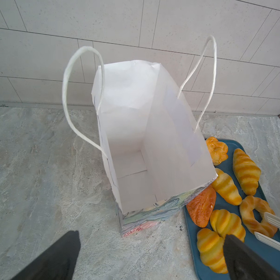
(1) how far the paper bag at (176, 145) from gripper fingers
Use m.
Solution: 0.21
